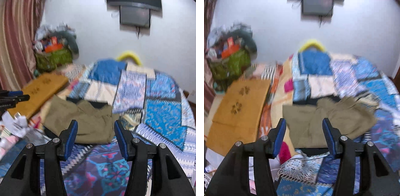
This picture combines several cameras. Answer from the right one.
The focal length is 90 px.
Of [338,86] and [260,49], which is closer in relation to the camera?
[338,86]

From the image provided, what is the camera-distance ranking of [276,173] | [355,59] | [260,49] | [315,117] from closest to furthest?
[276,173] → [315,117] → [355,59] → [260,49]

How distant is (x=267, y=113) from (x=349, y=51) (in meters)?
1.493

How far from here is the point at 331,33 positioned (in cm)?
105.1

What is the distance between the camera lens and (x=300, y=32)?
105.8 cm

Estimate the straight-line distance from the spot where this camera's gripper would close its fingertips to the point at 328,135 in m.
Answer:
0.049

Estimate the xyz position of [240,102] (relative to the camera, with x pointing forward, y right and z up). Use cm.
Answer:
(44.2, -34.8, -2.4)

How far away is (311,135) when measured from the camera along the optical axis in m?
0.280

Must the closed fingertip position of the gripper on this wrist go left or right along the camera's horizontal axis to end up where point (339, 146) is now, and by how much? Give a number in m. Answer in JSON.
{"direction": "right", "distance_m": 0.030}

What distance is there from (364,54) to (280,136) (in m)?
1.800

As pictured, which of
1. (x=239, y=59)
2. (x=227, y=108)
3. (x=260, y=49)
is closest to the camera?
(x=227, y=108)

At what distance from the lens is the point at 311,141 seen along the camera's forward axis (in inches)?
10.45

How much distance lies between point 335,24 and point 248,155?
1.490 m

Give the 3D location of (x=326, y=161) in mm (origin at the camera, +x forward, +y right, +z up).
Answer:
(244, 80, -209)

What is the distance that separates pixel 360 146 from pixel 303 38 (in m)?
1.382

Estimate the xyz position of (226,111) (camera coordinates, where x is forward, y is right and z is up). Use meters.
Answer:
(0.390, -0.428, -0.075)

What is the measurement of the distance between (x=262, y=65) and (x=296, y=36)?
2.323 feet

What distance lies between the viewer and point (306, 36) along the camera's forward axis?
1.099 meters

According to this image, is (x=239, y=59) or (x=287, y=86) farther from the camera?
(x=239, y=59)

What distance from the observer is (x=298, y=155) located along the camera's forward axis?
0.253m

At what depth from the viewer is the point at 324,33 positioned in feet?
3.457

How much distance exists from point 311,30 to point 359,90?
1.096 metres

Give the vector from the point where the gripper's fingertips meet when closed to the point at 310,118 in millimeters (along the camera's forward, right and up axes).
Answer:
(195, 27, -40)

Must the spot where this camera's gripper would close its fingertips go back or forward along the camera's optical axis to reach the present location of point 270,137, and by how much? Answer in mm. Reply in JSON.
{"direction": "back", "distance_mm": 50}

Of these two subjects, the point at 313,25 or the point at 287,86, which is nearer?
the point at 287,86

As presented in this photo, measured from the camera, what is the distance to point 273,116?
0.367 metres

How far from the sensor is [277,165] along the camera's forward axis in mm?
239
